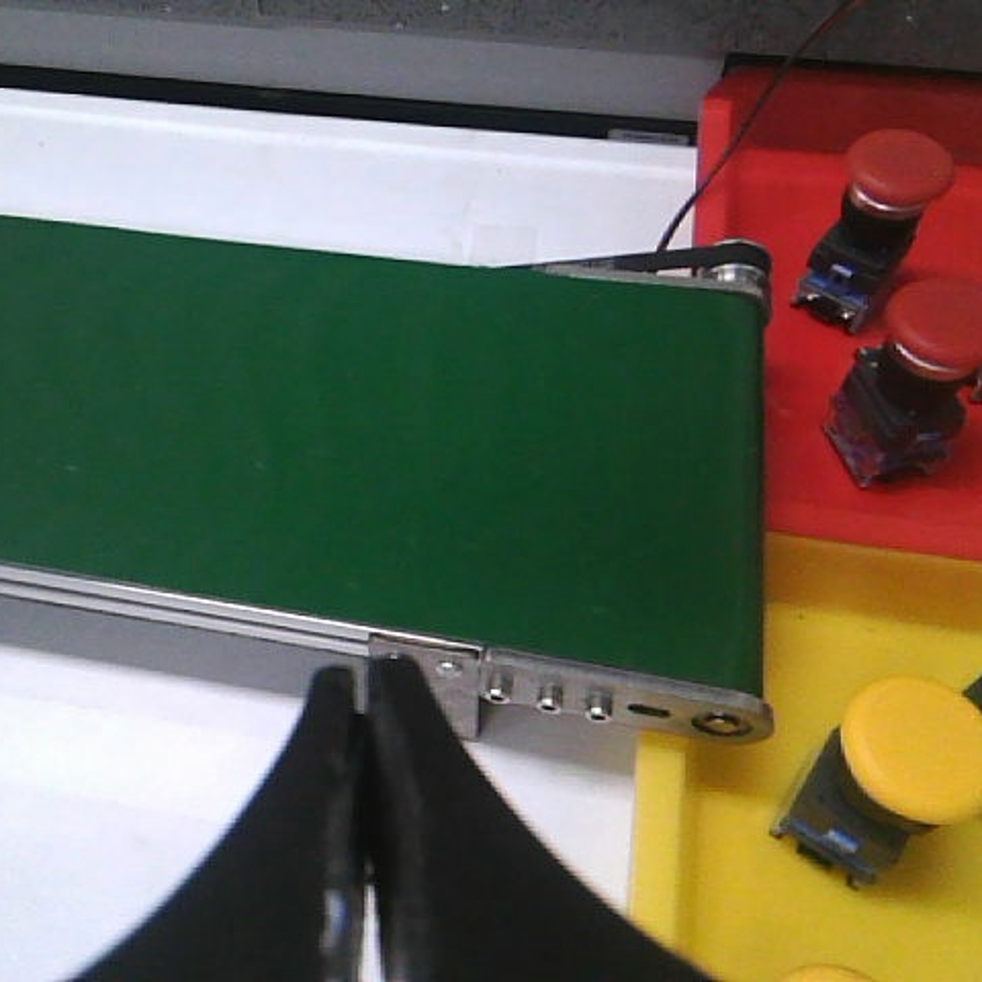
How far does the hand have to reach forward to get level with the yellow cap at pixel x=921, y=747? Tell me briefly. Approximately 11.9 cm.
From the gripper's perspective, how far above or below its aim is the red button at pixel x=899, y=168? Tell me briefly. Roughly 4.3 cm up.
What's the planar correction from the current tool axis to the yellow cap at pixel x=921, y=747? Tell me briefly. The move is 13.9 cm right and 8.6 cm down.
Moving forward 20 cm along where it's aimed, does the hand stay short of the red button at pixel x=899, y=168? yes
